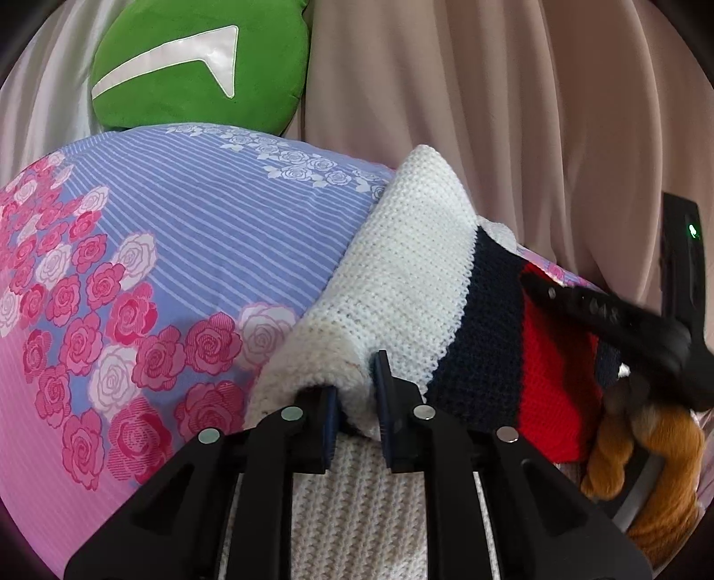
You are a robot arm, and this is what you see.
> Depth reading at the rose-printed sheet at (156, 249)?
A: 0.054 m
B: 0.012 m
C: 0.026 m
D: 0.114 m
D: 0.114 m
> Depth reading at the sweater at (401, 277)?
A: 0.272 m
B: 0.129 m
B: 0.129 m
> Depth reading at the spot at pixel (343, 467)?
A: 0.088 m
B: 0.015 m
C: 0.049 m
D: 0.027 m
A: 0.088 m
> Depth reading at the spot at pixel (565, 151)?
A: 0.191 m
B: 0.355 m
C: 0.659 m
A: 0.191 m
